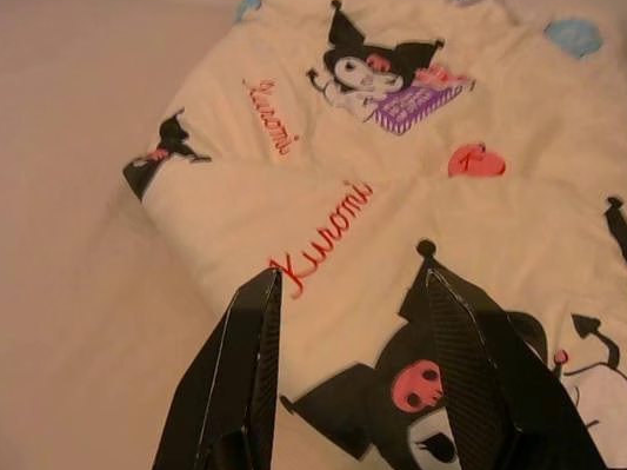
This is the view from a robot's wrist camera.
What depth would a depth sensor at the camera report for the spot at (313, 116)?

650 millimeters

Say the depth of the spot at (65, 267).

536 millimeters

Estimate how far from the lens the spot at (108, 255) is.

549 millimeters

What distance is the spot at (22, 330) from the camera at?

491 millimeters

